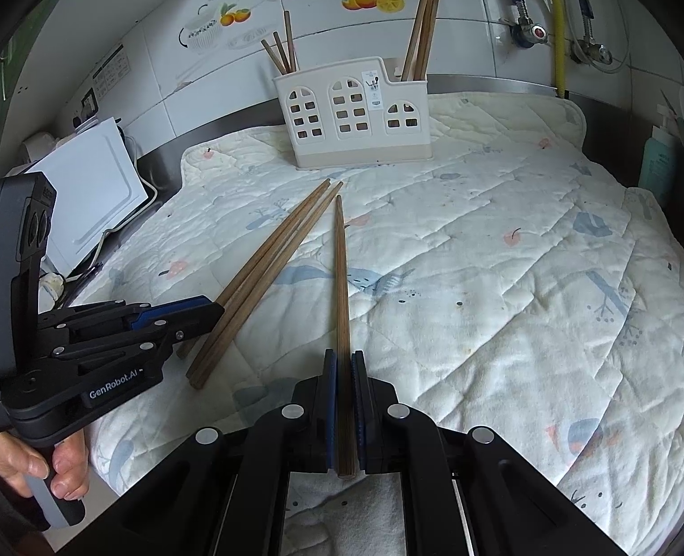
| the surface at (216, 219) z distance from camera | 12 in |
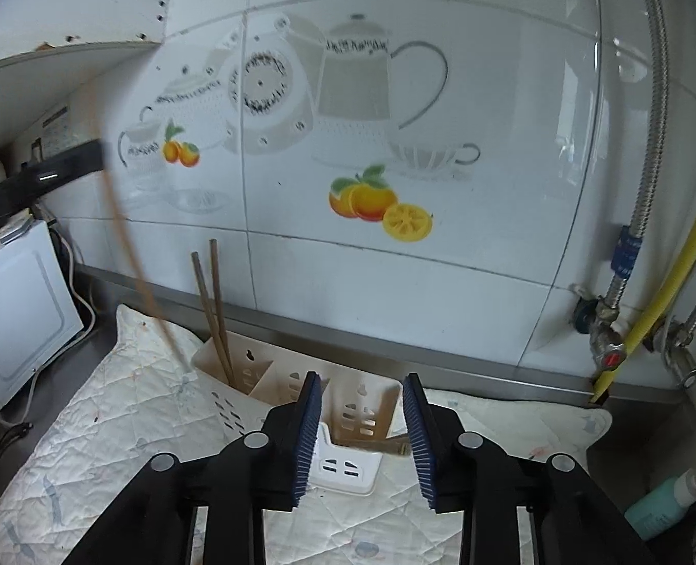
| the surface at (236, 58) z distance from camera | 10 in |
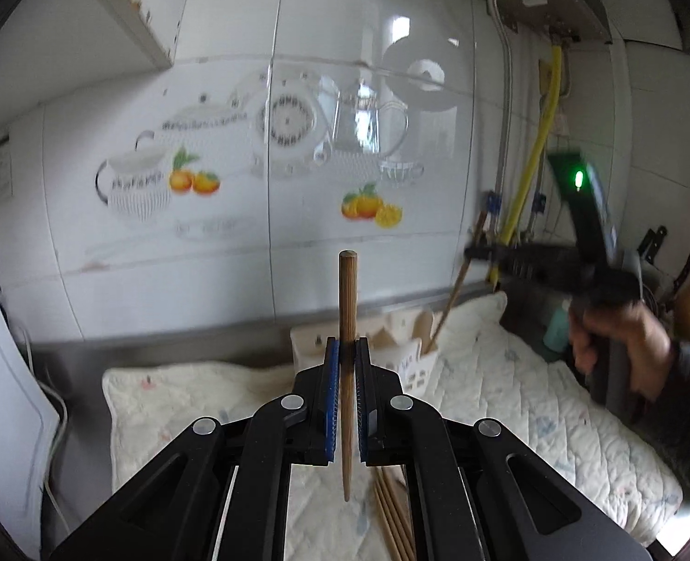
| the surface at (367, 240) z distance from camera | 17 in |
